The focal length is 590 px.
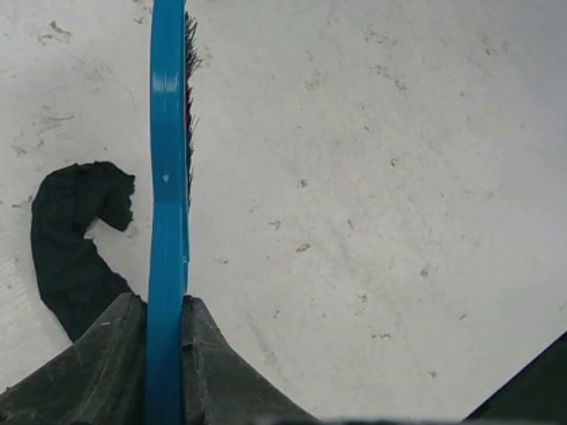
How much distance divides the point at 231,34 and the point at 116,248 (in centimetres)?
17.4

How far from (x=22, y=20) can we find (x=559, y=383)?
45.2cm

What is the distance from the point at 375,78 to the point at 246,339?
0.731ft

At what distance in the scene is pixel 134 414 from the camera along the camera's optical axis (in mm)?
106

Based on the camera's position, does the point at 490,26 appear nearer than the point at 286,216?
No

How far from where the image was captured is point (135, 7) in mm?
381

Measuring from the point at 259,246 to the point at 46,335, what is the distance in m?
0.144

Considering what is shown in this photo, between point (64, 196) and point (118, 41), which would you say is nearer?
point (64, 196)

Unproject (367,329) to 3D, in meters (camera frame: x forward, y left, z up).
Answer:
(0.400, -0.054, -0.078)

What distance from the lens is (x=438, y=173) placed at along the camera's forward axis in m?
0.462

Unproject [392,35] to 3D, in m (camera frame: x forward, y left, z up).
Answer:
(0.478, -0.081, 0.136)

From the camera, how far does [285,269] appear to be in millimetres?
383

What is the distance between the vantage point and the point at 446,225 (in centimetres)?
45.2

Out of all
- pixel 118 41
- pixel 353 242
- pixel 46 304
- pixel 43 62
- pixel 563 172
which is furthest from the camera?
pixel 563 172

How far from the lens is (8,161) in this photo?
318mm

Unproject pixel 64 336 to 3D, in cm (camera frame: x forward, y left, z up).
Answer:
(30.8, 12.2, -6.9)

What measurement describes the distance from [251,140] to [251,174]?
24 mm

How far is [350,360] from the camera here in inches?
15.27

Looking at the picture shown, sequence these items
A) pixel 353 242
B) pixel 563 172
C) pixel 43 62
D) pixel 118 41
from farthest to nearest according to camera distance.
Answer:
pixel 563 172, pixel 353 242, pixel 118 41, pixel 43 62

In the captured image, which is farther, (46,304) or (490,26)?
(490,26)

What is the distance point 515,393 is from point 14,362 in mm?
345

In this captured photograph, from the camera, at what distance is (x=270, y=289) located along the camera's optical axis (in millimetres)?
374

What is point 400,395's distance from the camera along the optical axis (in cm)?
39.8
